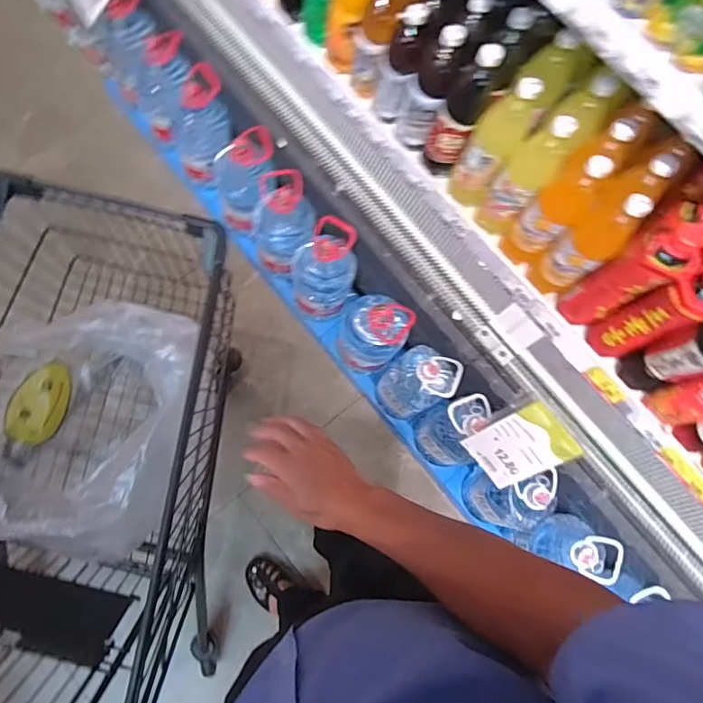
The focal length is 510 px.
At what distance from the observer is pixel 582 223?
3.235 feet

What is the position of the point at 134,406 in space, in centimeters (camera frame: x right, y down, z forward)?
(-41.5, 10.7, 92.3)

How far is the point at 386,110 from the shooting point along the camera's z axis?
3.772 feet

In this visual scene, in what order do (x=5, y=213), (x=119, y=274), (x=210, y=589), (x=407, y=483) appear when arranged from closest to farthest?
(x=5, y=213)
(x=119, y=274)
(x=210, y=589)
(x=407, y=483)

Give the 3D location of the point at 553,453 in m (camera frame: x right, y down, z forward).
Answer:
(0.407, 0.213, 1.072)

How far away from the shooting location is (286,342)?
1417mm

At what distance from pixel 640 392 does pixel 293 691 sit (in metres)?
0.978

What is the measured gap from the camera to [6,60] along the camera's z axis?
1.461 metres

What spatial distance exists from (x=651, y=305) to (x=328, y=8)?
84.6 centimetres

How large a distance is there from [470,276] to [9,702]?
3.667ft

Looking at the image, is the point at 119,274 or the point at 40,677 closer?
the point at 40,677

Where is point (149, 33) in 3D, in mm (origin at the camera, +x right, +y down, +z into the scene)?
(-509, -788, 1280)

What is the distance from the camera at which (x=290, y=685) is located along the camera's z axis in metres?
0.355

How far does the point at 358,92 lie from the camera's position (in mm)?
1175

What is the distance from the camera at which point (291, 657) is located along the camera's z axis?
0.385m

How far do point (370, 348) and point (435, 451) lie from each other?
301 mm

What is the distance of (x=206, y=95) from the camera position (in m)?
1.168

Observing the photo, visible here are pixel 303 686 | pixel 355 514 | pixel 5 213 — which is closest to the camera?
pixel 303 686

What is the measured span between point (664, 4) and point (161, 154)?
1194 mm

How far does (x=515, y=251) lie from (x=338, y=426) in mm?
619

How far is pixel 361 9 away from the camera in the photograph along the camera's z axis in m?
1.046

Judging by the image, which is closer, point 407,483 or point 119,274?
point 119,274

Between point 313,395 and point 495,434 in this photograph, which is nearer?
point 495,434
